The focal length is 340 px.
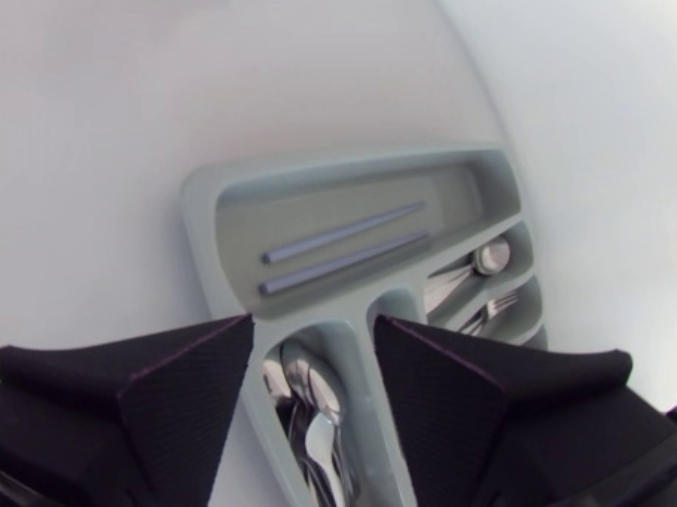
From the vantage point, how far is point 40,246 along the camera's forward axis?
117mm

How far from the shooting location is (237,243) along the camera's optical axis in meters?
0.19

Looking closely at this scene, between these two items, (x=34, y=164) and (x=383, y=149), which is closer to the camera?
(x=34, y=164)

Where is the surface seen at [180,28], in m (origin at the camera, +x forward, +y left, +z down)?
(0.178, 0.108, -0.155)

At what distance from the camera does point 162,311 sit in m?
0.16

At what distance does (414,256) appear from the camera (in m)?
0.24

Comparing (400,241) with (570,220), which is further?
(570,220)

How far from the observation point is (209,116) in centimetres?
18.7

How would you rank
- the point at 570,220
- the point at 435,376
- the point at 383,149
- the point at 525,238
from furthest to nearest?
the point at 570,220
the point at 525,238
the point at 383,149
the point at 435,376

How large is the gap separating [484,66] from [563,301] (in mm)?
481

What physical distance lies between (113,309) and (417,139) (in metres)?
0.31

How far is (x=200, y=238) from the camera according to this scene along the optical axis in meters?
0.14

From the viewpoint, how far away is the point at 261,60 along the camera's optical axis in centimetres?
21.9

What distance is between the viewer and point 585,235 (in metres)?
0.50

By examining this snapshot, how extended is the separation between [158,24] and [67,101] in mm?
87

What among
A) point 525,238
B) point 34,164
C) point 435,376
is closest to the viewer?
point 435,376

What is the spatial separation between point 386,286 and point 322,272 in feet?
0.14

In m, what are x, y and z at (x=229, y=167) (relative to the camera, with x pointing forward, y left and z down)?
(0.157, 0.053, -0.042)

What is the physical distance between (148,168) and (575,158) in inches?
24.20

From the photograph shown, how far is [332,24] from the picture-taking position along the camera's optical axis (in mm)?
280

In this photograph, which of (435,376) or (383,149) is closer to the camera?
(435,376)

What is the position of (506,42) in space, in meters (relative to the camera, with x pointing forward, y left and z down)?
(0.464, -0.309, -0.369)

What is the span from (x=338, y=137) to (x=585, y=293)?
585 mm
